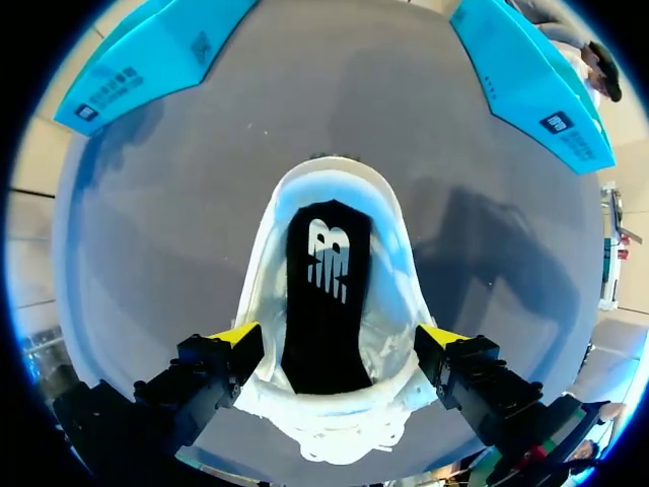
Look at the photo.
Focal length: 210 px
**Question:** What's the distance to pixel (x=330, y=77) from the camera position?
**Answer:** The range from the camera to pixel (x=330, y=77) is 18.7 centimeters.

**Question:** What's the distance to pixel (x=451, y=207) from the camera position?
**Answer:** The range from the camera to pixel (x=451, y=207) is 20.1 centimeters.

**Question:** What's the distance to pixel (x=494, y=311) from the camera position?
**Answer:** The range from the camera to pixel (x=494, y=311) is 21.0 centimeters.

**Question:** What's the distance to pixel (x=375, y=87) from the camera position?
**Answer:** The range from the camera to pixel (x=375, y=87) is 19.2 centimeters.

